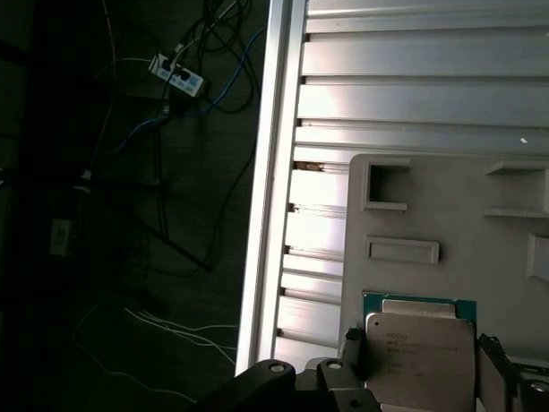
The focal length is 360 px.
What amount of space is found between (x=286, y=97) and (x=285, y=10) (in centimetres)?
7.8

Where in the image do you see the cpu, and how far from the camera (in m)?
(420, 347), 0.155 m

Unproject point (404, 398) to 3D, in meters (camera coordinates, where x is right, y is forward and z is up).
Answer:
(0.056, 0.151, -0.083)

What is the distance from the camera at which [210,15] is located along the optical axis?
1.133 meters

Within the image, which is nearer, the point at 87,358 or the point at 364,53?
the point at 364,53

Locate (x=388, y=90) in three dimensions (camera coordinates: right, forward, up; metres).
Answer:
(0.094, 0.294, 0.096)

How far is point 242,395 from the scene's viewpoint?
0.107 meters

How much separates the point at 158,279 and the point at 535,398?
116.2 cm

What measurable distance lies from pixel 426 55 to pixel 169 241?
0.979 metres

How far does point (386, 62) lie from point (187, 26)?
1.046 metres

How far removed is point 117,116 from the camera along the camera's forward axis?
47.95 inches

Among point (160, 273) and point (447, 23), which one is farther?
point (160, 273)

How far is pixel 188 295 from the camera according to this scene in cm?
112.3

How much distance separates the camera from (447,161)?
275 millimetres

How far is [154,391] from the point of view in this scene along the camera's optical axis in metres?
1.140

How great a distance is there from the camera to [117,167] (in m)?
1.212

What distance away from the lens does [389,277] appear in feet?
0.919

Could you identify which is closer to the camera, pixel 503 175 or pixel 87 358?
pixel 503 175
